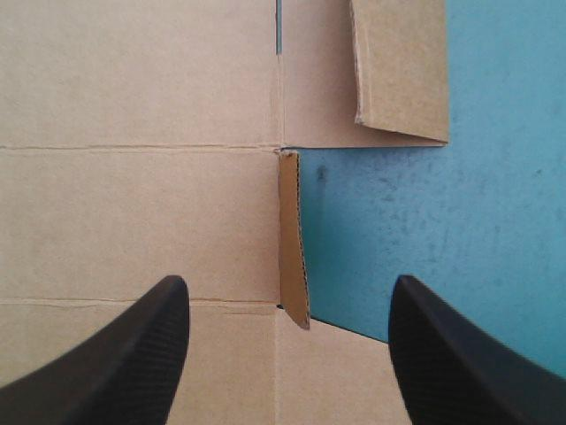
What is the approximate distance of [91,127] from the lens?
0.290m

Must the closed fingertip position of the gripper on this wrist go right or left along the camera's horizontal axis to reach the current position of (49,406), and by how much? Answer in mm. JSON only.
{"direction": "left", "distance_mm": 34}

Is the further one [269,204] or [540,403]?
[269,204]

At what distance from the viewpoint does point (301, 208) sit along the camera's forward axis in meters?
0.280

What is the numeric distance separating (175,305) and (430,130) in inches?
7.46

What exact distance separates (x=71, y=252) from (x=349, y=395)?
0.656 ft

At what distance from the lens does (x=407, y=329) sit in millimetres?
106

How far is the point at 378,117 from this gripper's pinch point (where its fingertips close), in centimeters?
11.9

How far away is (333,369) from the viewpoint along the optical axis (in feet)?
0.900

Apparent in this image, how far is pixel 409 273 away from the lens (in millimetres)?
273

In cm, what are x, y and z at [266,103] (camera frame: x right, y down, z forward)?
(-1.0, -5.8, 28.4)

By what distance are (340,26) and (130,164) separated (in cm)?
16.3

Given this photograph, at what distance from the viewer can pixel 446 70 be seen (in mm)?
271

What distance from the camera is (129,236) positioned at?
0.937 ft

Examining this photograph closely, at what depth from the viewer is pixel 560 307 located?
266mm

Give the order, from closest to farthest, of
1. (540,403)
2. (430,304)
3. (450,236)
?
(540,403) → (430,304) → (450,236)

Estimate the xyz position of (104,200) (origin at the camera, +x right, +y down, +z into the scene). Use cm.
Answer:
(-11.6, 0.6, 28.8)

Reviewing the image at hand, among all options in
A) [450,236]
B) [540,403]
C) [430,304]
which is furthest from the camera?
[450,236]

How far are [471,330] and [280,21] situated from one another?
0.798 ft

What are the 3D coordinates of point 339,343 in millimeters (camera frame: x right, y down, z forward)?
(36, 95, 275)

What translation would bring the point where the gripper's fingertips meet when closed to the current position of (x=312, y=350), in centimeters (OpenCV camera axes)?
(1.8, 6.7, 15.3)

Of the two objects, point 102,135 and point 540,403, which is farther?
point 102,135

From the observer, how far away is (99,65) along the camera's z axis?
0.957 feet

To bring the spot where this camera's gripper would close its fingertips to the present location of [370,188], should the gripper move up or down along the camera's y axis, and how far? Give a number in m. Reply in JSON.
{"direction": "up", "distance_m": 0.035}

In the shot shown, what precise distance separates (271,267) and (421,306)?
18.6 cm

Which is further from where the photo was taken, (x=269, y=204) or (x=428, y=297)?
(x=269, y=204)

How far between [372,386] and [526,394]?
22.5 cm
